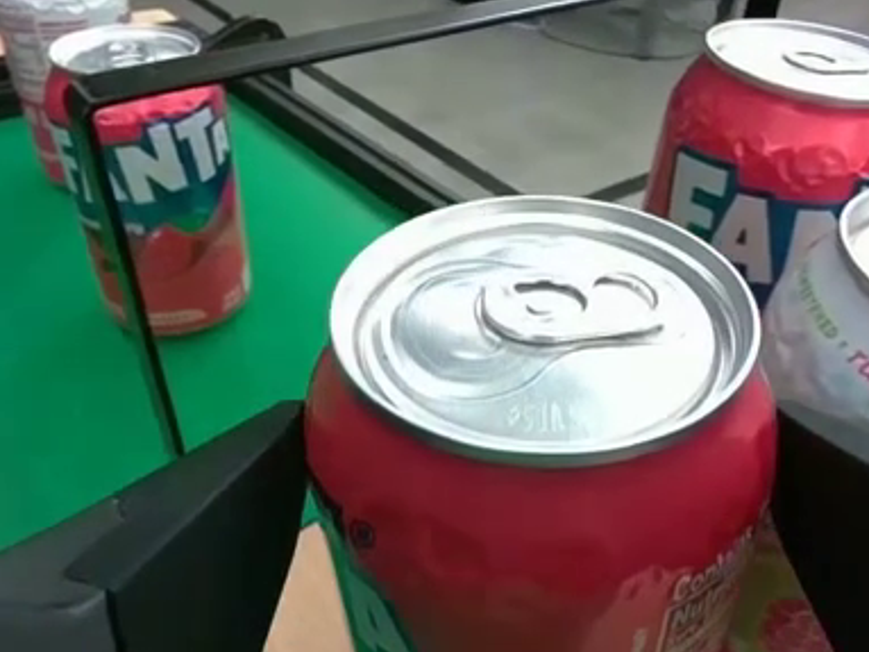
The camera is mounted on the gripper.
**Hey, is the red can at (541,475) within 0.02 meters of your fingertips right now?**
No

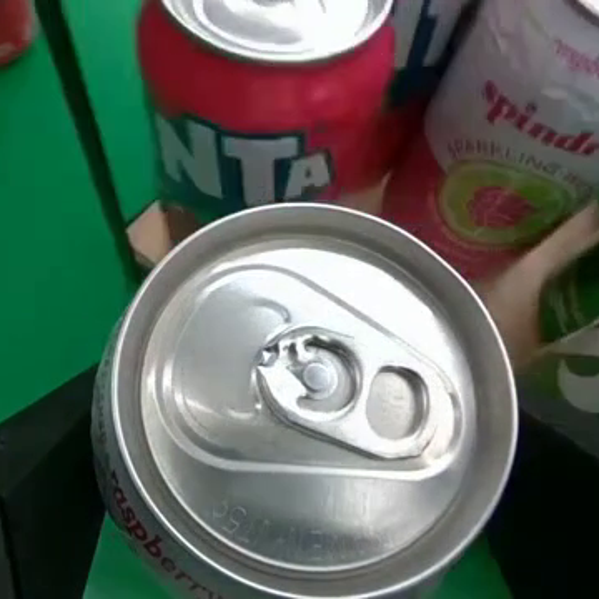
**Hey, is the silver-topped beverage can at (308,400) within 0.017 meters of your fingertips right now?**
No

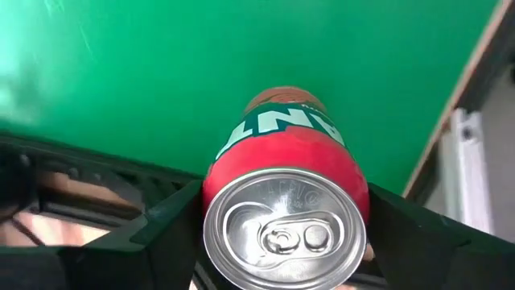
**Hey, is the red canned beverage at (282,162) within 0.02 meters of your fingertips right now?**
No

